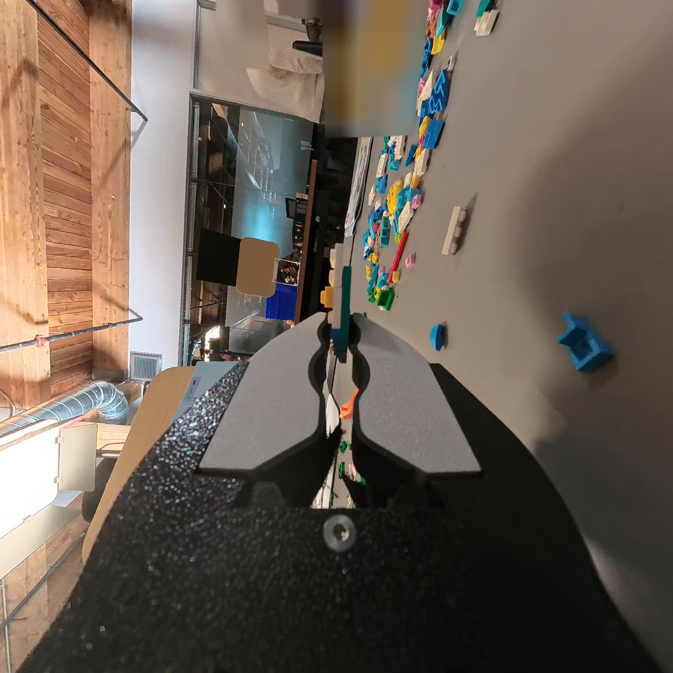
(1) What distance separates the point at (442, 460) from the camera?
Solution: 6.5 cm.
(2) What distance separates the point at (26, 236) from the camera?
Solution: 234.6 cm.
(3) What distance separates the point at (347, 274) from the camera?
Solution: 10.8 cm.
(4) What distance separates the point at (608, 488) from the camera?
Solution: 6.9 cm.
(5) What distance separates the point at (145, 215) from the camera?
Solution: 358.1 cm.
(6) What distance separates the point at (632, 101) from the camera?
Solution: 7.5 cm.
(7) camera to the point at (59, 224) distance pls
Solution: 300.4 cm.
